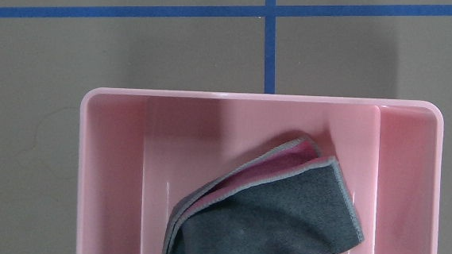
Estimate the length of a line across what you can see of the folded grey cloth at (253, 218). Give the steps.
Actual span ~ 18.0 cm
Opposite edges: (163, 252), (346, 185)
Apparent span = sqrt((346 - 163)**2 + (252 - 185)**2) = 195 px
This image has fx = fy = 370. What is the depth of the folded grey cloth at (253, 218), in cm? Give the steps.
Distance = focal length * actual span / apparent span = 370 * 18.0 / 195 = 34.2 cm
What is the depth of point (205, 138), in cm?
35.4
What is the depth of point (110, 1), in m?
0.36
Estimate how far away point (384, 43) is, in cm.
34.6
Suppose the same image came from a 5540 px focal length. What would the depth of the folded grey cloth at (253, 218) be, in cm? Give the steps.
Distance = focal length * actual span / apparent span = 5540 * 18.0 / 195 = 511.4 cm
